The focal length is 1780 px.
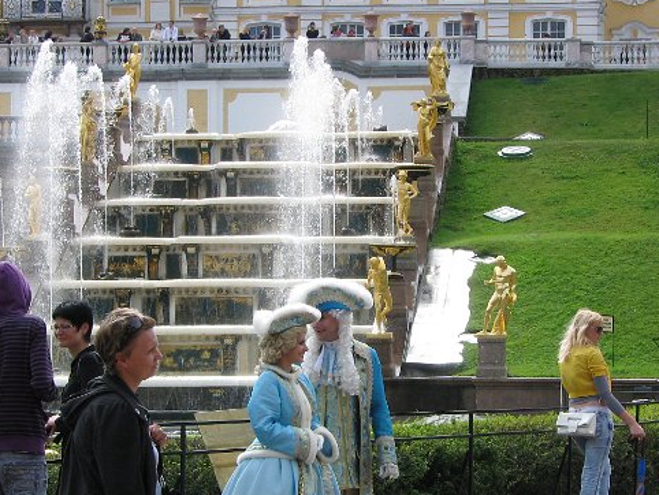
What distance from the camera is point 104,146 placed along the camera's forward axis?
33.7m

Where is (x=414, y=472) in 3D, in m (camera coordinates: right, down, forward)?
(0.61, 1.61, 12.69)

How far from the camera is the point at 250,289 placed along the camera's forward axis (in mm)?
27542

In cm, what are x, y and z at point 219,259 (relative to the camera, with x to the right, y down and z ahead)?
(-181, 19, 2941)

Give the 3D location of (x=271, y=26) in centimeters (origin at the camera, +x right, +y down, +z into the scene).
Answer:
(-210, -802, 6521)

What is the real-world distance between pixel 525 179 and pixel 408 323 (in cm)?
1137

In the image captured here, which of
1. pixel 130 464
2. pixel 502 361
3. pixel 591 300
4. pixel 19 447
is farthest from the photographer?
pixel 591 300

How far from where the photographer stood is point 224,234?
31.9 meters

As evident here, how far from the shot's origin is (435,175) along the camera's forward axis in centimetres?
3676

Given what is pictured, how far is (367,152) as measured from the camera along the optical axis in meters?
37.8

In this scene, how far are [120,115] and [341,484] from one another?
24991 mm

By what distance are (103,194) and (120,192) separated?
2.77 feet

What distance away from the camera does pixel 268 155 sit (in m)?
36.6

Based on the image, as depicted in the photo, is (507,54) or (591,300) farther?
(507,54)

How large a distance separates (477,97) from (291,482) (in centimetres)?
4036

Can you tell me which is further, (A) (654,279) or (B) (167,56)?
(B) (167,56)

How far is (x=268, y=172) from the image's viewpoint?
113 feet

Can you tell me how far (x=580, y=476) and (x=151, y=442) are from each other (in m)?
7.92

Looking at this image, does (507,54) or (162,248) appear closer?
(162,248)

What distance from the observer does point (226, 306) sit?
27.8m

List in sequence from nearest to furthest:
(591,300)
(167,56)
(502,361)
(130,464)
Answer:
(130,464), (502,361), (591,300), (167,56)

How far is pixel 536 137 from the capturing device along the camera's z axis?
44.6 meters

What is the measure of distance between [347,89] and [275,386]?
1603 inches
